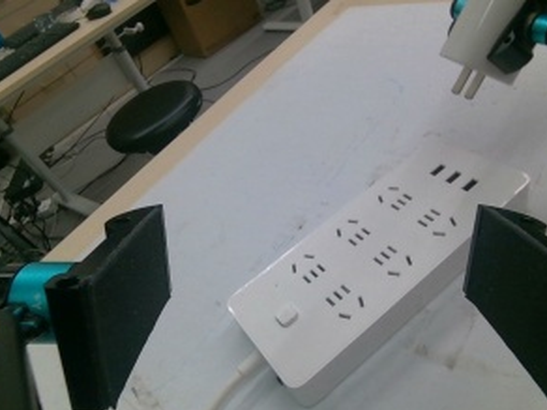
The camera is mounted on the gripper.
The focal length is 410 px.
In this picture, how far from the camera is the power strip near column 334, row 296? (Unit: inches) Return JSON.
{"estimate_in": 10.2}
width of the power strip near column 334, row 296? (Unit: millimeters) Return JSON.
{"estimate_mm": 90}
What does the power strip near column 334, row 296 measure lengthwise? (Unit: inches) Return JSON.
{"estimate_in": 8.3}
